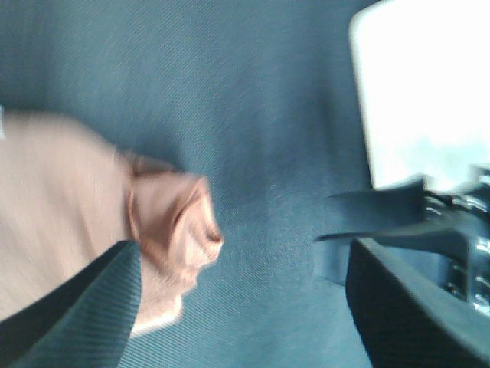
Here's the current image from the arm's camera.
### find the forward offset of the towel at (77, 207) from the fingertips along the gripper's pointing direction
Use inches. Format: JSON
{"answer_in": 4.6}

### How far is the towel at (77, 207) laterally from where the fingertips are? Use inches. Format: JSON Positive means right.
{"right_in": -4.1}

